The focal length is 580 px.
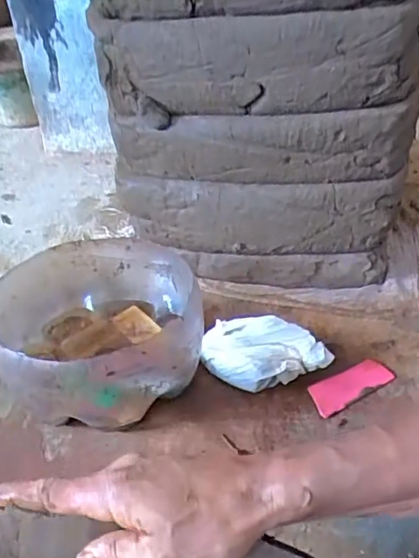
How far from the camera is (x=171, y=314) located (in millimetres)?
778

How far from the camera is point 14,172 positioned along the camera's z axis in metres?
1.282

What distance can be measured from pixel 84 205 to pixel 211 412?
2.069ft

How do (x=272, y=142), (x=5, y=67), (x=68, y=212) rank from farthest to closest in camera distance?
(x=5, y=67), (x=68, y=212), (x=272, y=142)

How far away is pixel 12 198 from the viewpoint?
46.88 inches

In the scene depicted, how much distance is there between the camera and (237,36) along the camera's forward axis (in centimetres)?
63.2

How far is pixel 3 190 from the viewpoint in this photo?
122.6 cm

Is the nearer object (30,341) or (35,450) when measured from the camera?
(35,450)

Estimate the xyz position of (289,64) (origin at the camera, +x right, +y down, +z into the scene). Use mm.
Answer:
(87, -233, 651)

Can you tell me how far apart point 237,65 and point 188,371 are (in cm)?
33.8

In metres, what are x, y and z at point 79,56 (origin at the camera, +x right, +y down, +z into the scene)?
(-0.280, -0.477, 1.303)

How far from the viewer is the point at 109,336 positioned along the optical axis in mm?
750

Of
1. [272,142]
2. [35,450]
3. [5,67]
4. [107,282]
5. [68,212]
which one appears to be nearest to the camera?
[35,450]

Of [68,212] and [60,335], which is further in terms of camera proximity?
[68,212]

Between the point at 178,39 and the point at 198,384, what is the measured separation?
1.296 ft

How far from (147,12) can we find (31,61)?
745 mm

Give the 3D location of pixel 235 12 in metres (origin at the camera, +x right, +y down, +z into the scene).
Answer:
(0.028, -0.281, 0.640)

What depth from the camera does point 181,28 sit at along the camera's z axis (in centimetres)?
66.4

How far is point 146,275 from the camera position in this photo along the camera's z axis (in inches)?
30.81

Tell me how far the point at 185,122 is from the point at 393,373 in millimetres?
400

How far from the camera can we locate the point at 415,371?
700 millimetres

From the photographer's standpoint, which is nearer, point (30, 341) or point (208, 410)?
point (208, 410)

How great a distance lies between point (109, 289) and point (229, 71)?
12.94 inches
